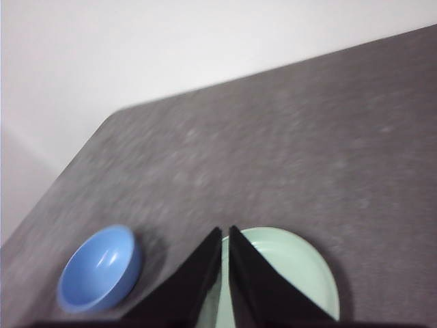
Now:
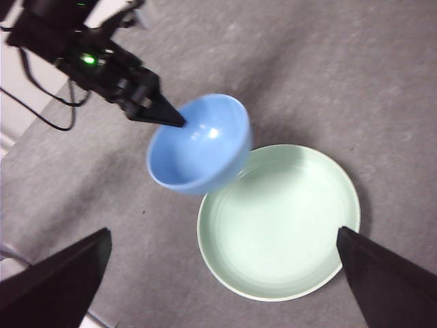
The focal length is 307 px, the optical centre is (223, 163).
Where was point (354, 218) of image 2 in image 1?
[333, 295]
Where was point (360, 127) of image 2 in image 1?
[319, 201]
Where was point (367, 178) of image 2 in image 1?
[337, 250]
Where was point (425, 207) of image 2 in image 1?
[399, 270]
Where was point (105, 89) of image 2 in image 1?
moved
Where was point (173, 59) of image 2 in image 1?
[139, 167]
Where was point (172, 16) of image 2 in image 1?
[136, 132]
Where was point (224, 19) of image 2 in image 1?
[183, 127]
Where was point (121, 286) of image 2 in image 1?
out of view
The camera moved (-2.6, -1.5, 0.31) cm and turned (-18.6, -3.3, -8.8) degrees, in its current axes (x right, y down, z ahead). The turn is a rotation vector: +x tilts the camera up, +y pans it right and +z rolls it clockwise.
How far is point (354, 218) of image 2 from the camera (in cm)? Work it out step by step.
In image 1: (333, 295)
Lens distortion: small
Corrected for the turn = (333, 295) rotated by (18.6, 3.3, 8.8) degrees = (330, 205)
Shift in x = 330 - 354 = -24 px
Pixels from centre = 330 - 223 = 107 px
Depth = (focal length · move right - pixels from centre · move ahead) / shift = (307 · (-2.6) - 107 · 0.31) / (-24) = (-798.2 - 33.17) / (-24) = -831.37 / (-24) = 34.6 cm
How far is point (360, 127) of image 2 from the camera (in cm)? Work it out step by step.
In image 1: (319, 201)
Lens distortion: small
Corrected for the turn = (319, 201) rotated by (18.6, 3.3, 8.8) degrees = (340, 117)
Shift in x = 340 - 360 = -20 px
Pixels from centre = 340 - 223 = 117 px
Depth = (focal length · move right - pixels from centre · move ahead) / shift = (307 · (-2.6) - 117 · 0.31) / (-20) = (-798.2 - 36.27) / (-20) = -834.47 / (-20) = 41.7 cm
